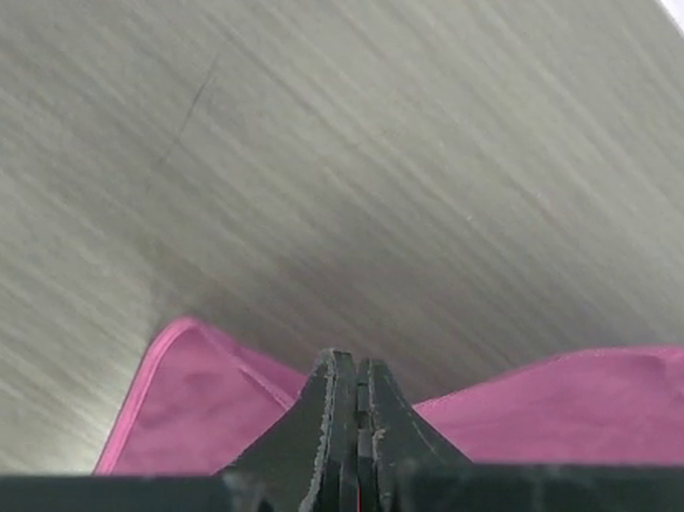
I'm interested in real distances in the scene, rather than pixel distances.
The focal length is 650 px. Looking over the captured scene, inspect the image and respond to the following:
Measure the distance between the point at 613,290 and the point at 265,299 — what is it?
0.796ft

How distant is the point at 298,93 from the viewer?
1.154 feet

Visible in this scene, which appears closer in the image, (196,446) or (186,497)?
(186,497)

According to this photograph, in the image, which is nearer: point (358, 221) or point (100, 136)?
point (100, 136)

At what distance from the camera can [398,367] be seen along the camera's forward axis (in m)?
0.368

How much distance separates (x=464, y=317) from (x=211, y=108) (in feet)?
0.607

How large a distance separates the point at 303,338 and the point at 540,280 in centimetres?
16.2

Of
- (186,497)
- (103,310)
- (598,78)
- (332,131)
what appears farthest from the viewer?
(598,78)

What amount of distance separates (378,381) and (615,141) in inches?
14.67

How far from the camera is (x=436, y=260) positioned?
14.96 inches

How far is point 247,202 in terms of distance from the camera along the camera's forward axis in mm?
338

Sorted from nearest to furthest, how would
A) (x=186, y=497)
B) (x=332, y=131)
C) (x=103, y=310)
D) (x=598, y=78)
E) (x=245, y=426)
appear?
(x=186, y=497) → (x=103, y=310) → (x=245, y=426) → (x=332, y=131) → (x=598, y=78)

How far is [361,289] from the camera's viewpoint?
361mm

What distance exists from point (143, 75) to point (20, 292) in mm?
117

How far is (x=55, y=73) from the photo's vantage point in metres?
0.306

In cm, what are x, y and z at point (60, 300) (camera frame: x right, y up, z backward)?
(-12.9, -2.1, -30.2)

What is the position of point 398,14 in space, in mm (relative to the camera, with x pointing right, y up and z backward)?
(32, 138, -377)

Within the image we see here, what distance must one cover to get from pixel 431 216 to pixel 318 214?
0.230 feet

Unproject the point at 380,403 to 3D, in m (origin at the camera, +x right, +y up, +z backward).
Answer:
(0.007, -0.026, -0.112)

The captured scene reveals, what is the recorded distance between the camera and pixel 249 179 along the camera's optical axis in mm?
339

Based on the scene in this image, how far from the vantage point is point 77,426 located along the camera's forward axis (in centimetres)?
30.2

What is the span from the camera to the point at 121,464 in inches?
12.11

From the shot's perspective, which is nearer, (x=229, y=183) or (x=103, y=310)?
(x=103, y=310)
